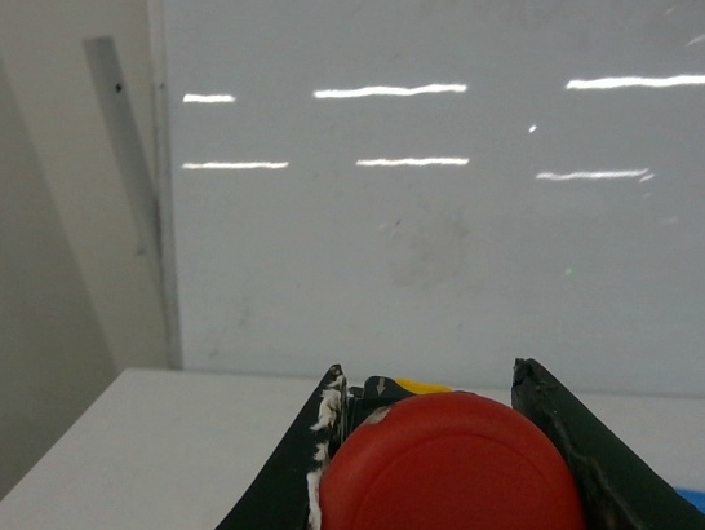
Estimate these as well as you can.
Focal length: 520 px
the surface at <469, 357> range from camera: 59 centimetres
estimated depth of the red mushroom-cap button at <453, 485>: 6 centimetres
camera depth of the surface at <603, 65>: 51 centimetres
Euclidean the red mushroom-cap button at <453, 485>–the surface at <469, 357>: 55 centimetres
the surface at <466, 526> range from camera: 6 centimetres
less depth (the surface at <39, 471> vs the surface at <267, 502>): The surface at <267, 502>
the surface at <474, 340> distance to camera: 59 centimetres
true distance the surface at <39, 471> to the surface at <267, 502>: 59 centimetres
